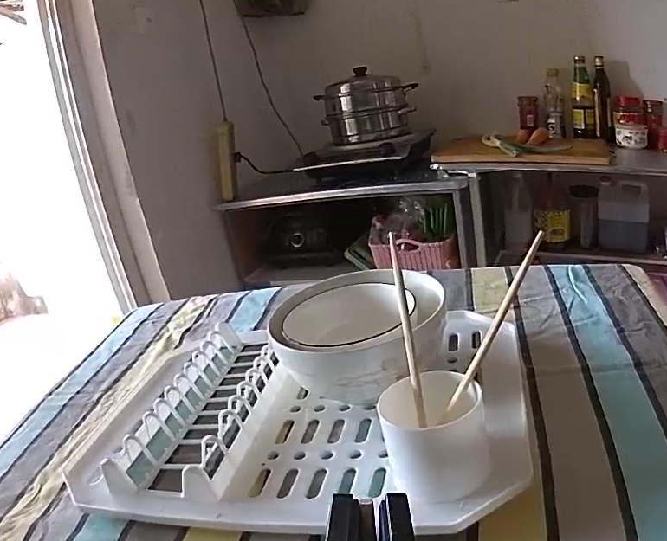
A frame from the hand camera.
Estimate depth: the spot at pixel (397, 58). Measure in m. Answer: 1.67
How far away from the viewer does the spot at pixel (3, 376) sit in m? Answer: 2.52
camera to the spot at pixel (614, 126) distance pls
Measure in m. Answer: 1.36
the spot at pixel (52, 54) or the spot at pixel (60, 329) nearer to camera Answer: spot at pixel (52, 54)
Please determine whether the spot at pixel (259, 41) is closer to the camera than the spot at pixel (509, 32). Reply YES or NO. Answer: NO
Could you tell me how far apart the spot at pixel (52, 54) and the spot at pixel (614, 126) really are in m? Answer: 1.54
